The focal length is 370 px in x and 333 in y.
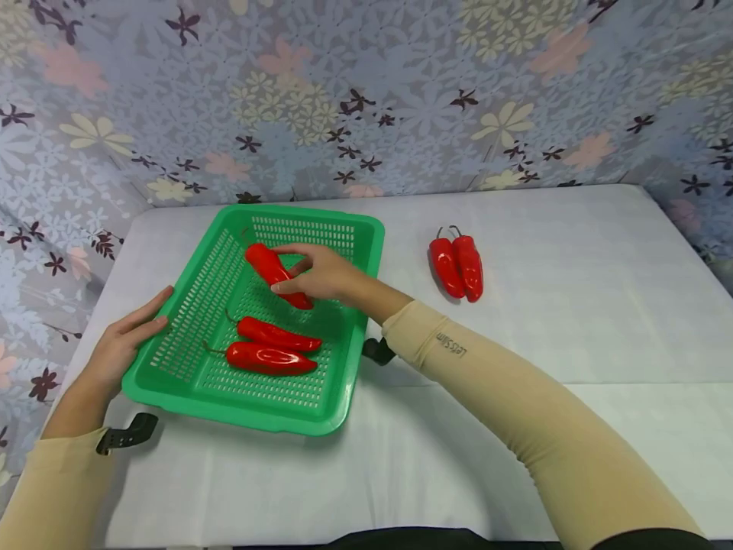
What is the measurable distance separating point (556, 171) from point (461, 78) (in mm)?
327

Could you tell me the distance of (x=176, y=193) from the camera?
27.32 inches

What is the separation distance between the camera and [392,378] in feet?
1.72

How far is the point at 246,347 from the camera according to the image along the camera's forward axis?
49.8cm

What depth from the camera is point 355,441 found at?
0.47 meters

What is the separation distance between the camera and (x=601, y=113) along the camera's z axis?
1.980 ft

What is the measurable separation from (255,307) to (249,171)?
0.877 feet

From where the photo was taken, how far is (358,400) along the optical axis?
0.50 meters

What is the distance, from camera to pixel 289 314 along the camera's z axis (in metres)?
0.57

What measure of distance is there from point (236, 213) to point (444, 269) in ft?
1.14

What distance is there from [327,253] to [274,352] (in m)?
0.17

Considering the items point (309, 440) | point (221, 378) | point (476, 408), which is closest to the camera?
point (476, 408)

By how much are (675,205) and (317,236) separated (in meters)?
0.66

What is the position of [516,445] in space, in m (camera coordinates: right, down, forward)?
(0.125, 0.158, 0.319)

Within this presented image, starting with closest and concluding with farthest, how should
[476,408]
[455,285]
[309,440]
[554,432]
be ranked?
[554,432] → [476,408] → [309,440] → [455,285]

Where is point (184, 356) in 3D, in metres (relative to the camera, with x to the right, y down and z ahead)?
(-0.249, 0.123, 0.489)

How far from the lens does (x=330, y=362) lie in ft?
1.74

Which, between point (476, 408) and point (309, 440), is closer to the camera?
point (476, 408)

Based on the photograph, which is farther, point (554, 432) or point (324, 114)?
point (324, 114)

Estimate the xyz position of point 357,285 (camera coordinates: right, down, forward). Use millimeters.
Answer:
(-10, 13, 404)

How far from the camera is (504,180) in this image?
2.383ft

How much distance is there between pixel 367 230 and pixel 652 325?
1.444 ft

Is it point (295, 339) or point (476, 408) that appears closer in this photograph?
point (476, 408)
